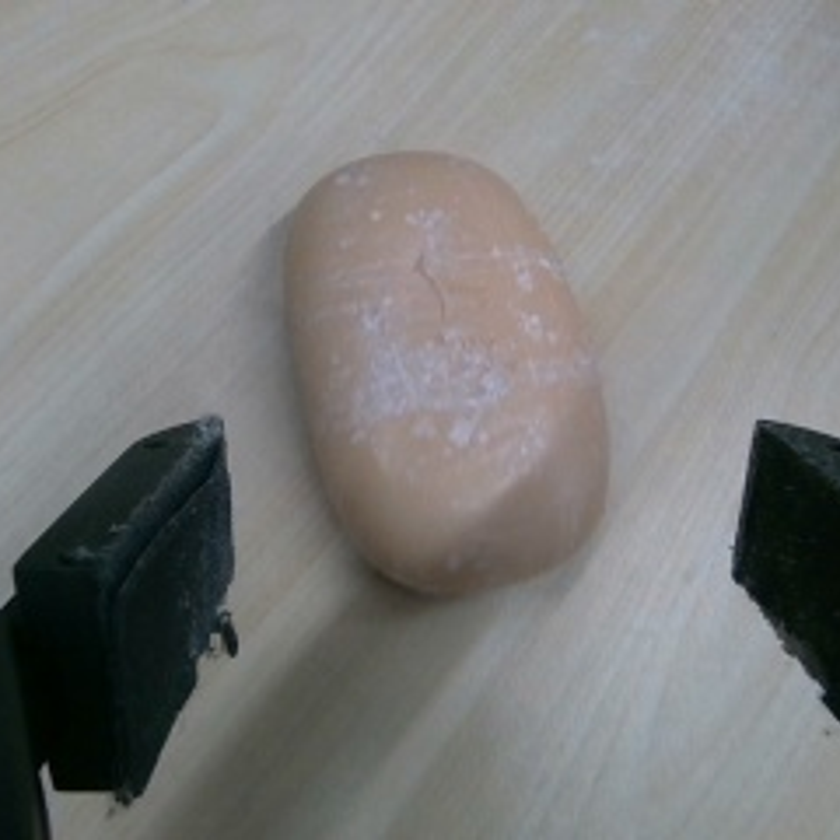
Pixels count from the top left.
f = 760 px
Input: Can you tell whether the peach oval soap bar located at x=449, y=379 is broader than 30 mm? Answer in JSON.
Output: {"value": true}
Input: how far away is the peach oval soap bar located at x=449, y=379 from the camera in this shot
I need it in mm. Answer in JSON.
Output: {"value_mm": 133}
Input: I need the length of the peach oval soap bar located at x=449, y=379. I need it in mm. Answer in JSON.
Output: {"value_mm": 86}
